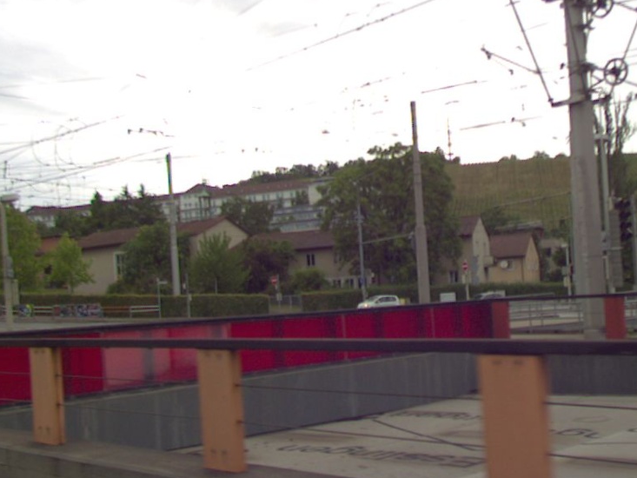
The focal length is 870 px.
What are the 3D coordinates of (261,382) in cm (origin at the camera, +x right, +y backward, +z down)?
(-69, -1065, 172)

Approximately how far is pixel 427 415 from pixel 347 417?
44.4 inches

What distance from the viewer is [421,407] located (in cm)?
1145

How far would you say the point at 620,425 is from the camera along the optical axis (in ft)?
28.8

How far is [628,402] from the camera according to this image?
10530mm

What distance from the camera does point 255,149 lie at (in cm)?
2567

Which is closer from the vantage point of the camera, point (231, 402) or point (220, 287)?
point (231, 402)

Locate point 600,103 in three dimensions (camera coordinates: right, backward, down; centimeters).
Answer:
(593, -1799, -277)

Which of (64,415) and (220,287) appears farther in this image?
(220,287)

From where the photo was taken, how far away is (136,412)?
9.40 meters

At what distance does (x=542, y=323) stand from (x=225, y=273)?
2706 inches

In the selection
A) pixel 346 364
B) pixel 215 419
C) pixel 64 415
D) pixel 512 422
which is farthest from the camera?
pixel 346 364

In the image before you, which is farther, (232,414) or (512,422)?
(232,414)

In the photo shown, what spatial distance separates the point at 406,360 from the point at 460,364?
1.32 m

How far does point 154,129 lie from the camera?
22.7m

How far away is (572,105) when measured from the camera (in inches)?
717

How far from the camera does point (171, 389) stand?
32.1 ft

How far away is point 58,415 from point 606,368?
309 inches

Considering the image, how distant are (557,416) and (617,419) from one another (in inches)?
29.4

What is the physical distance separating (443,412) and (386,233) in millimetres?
67983

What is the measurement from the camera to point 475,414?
1048 cm

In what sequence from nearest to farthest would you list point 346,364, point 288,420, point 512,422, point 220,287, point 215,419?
point 512,422, point 215,419, point 288,420, point 346,364, point 220,287

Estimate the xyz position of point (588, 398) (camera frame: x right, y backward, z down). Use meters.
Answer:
(3.57, -11.09, 2.04)
